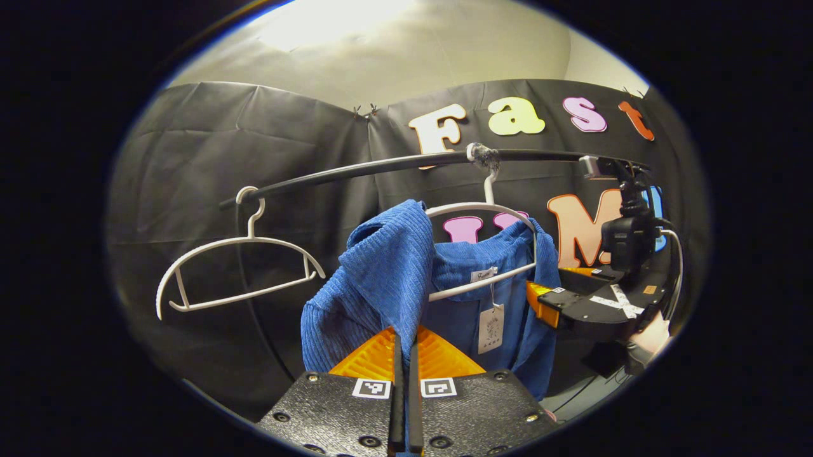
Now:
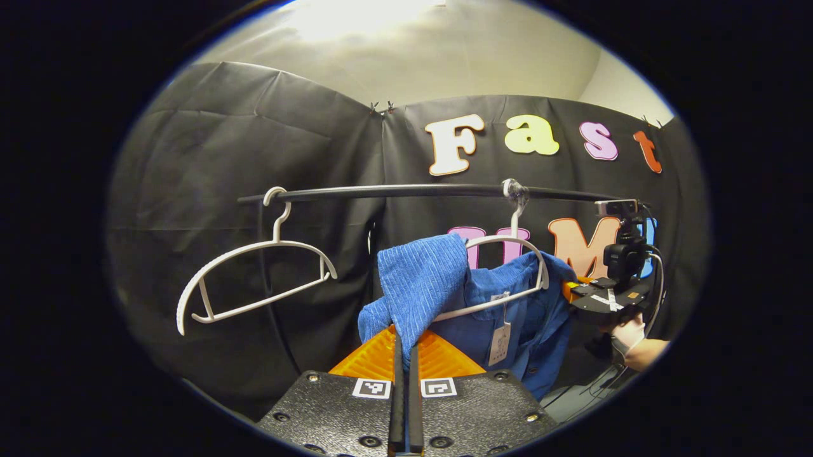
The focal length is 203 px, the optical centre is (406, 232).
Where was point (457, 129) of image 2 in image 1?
[440, 121]
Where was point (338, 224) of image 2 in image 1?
[332, 228]
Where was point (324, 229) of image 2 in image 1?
[317, 234]
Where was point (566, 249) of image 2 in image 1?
[570, 228]
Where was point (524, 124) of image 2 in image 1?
[506, 107]
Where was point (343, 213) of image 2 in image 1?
[337, 217]
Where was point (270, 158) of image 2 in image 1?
[256, 168]
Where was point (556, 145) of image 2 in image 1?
[542, 122]
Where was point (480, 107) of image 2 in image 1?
[460, 97]
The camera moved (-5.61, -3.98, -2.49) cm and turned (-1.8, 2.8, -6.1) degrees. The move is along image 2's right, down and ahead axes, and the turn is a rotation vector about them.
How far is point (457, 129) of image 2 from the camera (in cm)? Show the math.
In image 1: (440, 121)
Lens distortion: too large to triangulate
Depth ~ 75.9 cm
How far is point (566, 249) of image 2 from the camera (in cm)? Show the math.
In image 1: (570, 228)
Lens distortion: too large to triangulate
Depth ~ 54.0 cm
